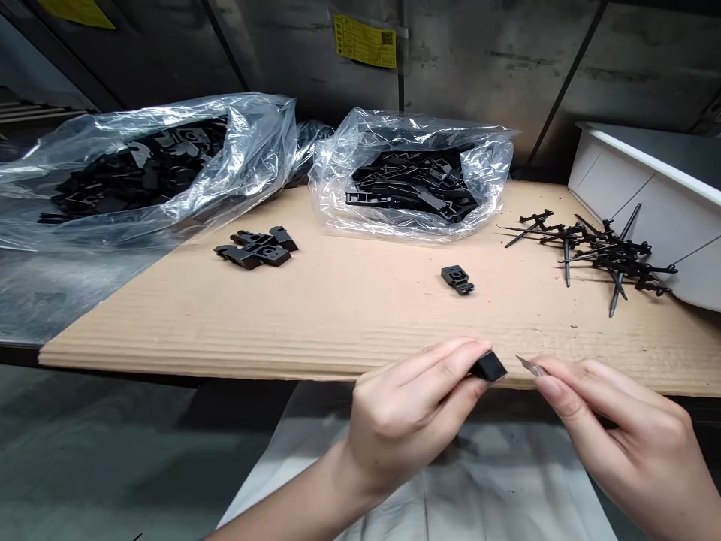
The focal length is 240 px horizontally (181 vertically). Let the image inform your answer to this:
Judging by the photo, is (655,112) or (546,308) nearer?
(546,308)

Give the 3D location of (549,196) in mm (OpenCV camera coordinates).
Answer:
(311, -169, 326)

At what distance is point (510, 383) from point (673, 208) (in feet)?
0.94

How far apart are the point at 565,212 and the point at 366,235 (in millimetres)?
305

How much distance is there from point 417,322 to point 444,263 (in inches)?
3.69

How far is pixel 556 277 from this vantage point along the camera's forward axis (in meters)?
0.20

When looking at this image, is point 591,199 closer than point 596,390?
No

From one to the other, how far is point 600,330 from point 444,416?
16.6cm

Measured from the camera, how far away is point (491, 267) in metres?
0.23

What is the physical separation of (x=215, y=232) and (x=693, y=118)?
29.59 inches

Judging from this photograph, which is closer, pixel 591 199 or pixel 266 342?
pixel 266 342

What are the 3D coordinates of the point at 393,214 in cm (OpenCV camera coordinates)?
(3.8, -8.4, 27.3)

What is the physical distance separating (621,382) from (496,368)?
0.236 feet

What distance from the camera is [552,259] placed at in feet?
0.73

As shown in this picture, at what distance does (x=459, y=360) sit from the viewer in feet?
0.41

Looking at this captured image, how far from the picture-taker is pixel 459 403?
12.4 cm

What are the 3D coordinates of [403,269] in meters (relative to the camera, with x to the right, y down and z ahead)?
(0.045, -0.001, 0.244)

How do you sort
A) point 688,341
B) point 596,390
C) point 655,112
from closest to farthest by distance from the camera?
1. point 596,390
2. point 688,341
3. point 655,112

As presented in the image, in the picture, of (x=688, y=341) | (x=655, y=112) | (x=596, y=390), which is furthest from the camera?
(x=655, y=112)

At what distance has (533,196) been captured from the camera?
32.9 centimetres

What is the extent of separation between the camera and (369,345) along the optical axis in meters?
0.19

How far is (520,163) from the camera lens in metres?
0.42

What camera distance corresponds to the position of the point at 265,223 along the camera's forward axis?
1.073 ft
